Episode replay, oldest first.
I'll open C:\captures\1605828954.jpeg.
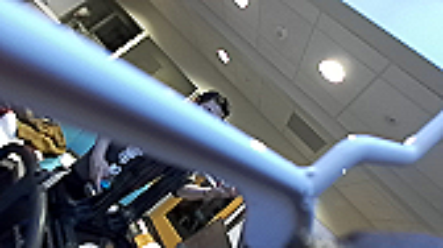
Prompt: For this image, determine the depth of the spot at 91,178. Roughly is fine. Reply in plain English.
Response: Depth: 112 centimeters.

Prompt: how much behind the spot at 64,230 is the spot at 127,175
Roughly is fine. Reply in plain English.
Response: It's 18 centimeters deeper.

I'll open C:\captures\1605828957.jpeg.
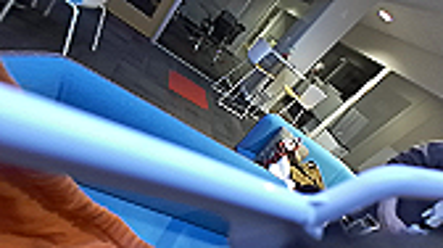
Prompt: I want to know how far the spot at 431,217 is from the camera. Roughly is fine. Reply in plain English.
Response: Maybe 74 centimeters.

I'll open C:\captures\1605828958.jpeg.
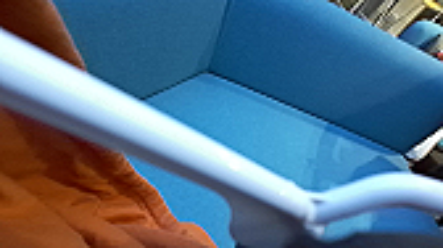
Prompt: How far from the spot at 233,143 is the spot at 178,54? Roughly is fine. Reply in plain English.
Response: Best guess: 29 centimeters.

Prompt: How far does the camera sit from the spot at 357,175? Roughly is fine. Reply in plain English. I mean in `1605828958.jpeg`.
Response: The depth is 76 centimeters.

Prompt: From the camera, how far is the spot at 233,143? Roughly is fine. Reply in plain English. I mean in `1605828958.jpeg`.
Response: It's about 64 centimeters away.

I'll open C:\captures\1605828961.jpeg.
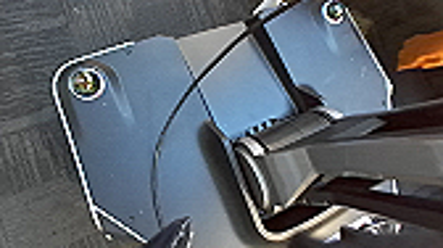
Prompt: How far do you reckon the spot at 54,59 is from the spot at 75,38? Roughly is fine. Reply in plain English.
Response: Just about 8 centimeters.

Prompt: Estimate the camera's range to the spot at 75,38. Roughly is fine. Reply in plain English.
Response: About 63 centimeters from the camera.

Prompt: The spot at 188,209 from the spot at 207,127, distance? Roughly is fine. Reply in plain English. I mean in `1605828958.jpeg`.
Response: Straight line: 24 centimeters.

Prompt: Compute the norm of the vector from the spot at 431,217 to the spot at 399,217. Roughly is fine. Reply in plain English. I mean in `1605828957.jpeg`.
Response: About 19 centimeters.

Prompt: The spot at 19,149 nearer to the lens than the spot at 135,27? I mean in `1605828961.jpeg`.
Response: Yes.

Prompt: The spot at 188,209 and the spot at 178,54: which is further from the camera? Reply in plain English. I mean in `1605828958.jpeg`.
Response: The spot at 178,54 is further away.

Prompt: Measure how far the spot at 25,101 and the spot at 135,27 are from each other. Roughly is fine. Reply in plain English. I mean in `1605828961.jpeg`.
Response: ~34 centimeters

